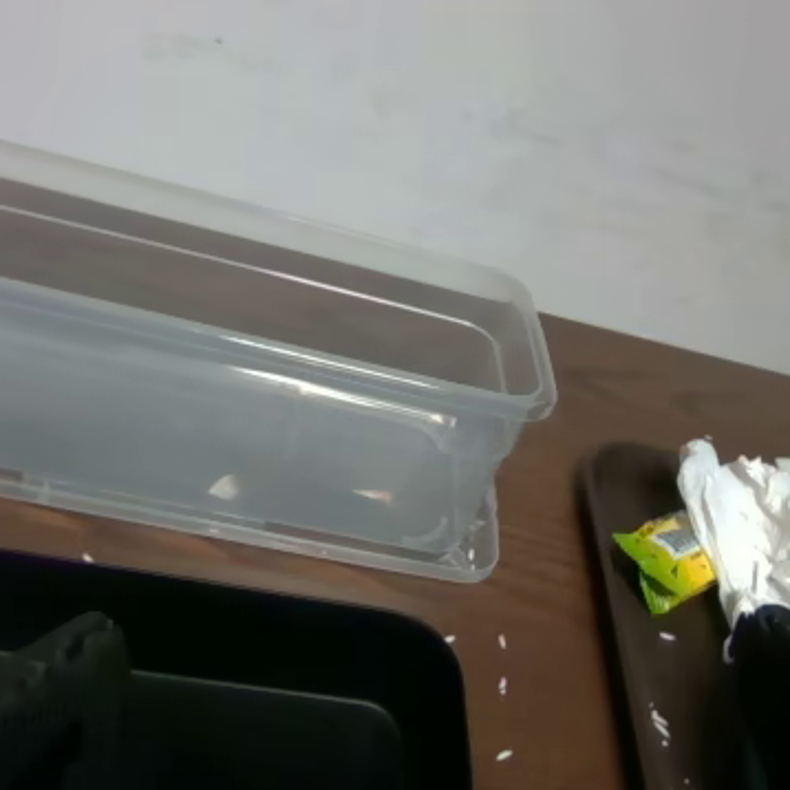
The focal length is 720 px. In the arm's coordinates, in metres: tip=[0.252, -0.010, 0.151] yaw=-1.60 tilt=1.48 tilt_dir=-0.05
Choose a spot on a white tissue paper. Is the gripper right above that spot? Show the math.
White tissue paper: pixel (753, 513)
Where the gripper would land: below the image
Error right in the image ~ 0.206 m
Error up in the image ~ 0.217 m
Image right, in the arm's axes = (cos(yaw), sin(yaw)) = (cos(-1.60), sin(-1.60)) = (-0.029, -1.000)
Image up, in the arm's axes = (-sin(yaw), cos(yaw)) = (1.000, -0.029)
Move = error right * image right + error up * image up = 0.206 * (-0.029, -1.000) + 0.217 * (1.000, -0.029) = (0.211, -0.212) m
Goal = tip + move = (0.252, -0.010) + (0.211, -0.212) = (0.463, -0.222) m
Length of the move = sqrt(0.211**2 + (-0.212)**2) = 0.299 m
Lined up (within 0.02 m)? 0.299 >= 0.02, so no
